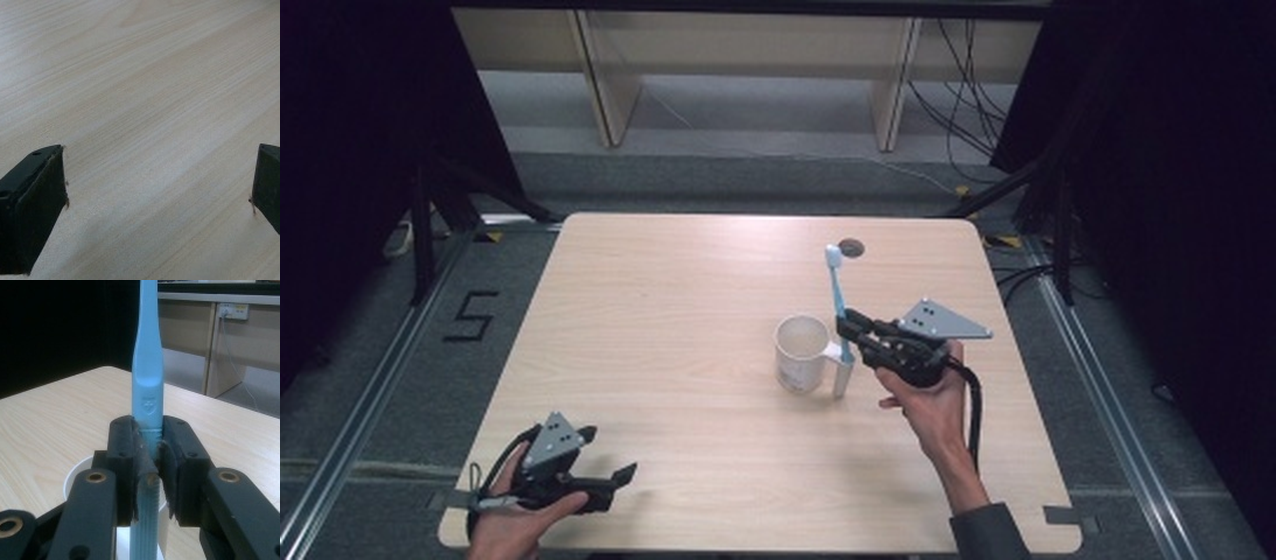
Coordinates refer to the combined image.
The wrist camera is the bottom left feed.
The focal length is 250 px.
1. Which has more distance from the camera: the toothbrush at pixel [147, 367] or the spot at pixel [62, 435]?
The spot at pixel [62, 435].
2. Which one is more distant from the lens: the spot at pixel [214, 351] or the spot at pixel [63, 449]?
The spot at pixel [214, 351].
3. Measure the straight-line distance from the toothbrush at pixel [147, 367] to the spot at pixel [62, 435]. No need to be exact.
Around 332 mm.
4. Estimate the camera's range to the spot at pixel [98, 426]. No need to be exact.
Around 418 mm.
